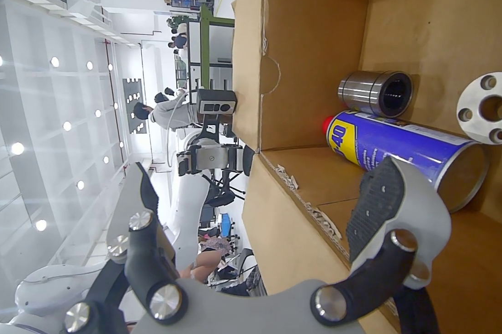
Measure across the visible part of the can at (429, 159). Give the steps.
Real size: about 16.3 cm
Edges: (338, 114), (480, 185)
Apparent size = sqrt((480 - 338)^2 + (185 - 114)^2) = 159 px
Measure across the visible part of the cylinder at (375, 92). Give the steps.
Real size: about 4.8 cm
Edges: (375, 72), (375, 114)
Apparent size = 114 - 72 = 42 px
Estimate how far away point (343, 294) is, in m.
0.056
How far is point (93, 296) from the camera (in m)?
0.070
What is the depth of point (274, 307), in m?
0.056
